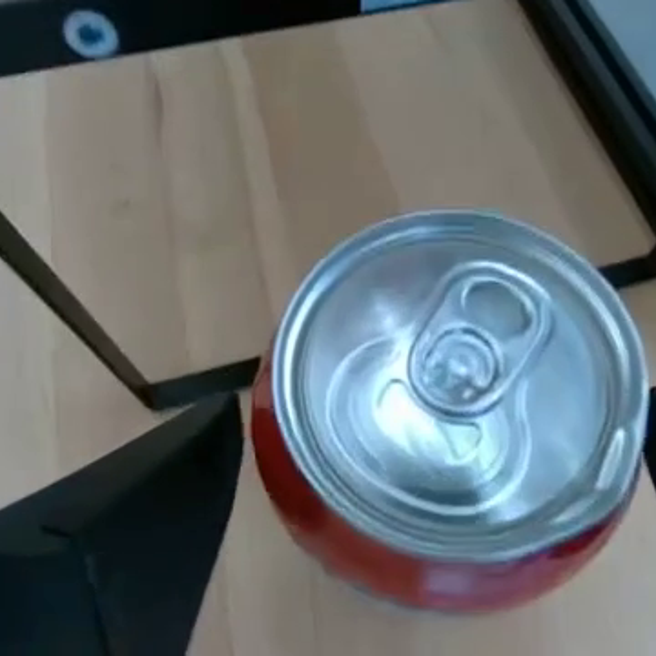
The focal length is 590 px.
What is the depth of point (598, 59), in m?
0.279
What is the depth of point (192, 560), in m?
0.085
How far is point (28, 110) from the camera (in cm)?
27.4
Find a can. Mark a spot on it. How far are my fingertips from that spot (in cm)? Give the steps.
Where the fingertips would meet: pixel (442, 429), depth ~ 10.9 cm
Can: pixel (452, 385), depth ~ 8.2 cm
Forward = object depth - fingertip depth = 8.2 - 10.9 = -2.7 cm
Right of the fingertips ~ -0.1 cm
Down from the fingertips ~ -1.1 cm
Total distance = sqrt(forward**2 + right**2 + down**2) = sqrt((-2.7)**2 + (-0.1)**2 + (-1.1)**2) = 2.9 cm
